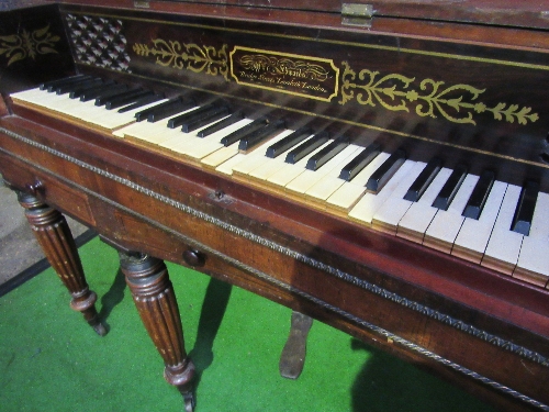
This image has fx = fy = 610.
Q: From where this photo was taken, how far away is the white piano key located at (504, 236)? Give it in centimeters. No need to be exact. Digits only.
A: 90
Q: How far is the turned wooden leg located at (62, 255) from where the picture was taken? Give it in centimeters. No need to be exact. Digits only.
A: 172
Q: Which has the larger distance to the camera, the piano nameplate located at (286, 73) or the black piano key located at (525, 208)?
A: piano nameplate
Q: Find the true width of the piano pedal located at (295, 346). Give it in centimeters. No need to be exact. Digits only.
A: 6
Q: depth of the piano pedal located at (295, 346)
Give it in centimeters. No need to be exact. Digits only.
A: 183
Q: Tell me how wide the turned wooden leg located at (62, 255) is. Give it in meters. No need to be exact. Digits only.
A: 0.08
